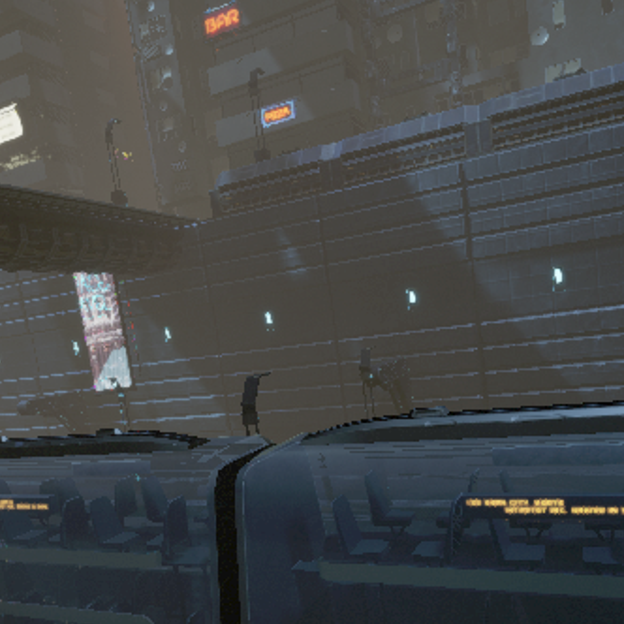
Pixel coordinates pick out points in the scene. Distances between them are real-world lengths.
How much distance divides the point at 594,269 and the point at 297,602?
17.6m

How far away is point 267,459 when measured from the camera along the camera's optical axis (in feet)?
27.7

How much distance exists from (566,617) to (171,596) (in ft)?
22.1

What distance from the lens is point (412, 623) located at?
8.66m

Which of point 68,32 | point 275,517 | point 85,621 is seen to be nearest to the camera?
point 275,517

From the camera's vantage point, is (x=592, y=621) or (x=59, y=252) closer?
(x=592, y=621)

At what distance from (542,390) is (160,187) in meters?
29.8

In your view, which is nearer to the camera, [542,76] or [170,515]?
[170,515]

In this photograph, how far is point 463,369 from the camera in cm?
2343

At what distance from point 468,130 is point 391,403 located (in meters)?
10.8

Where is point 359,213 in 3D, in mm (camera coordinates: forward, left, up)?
(25150, -1983, 3757)

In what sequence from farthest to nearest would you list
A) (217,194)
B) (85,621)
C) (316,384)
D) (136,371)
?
(136,371) → (217,194) → (316,384) → (85,621)

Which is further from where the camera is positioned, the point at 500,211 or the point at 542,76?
the point at 542,76

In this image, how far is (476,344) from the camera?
23288 millimetres

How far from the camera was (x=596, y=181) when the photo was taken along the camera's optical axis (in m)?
21.4

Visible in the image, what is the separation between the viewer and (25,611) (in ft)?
31.2

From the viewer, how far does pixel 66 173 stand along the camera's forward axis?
164 ft

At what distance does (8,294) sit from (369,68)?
23354 millimetres

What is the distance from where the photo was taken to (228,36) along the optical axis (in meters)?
39.0

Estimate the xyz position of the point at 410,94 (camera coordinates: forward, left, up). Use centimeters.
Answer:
(3708, -577, 1209)

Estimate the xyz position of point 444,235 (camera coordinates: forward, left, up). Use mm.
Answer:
(23686, -5118, 2734)

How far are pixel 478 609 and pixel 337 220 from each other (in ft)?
61.9

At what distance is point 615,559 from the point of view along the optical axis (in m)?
6.09
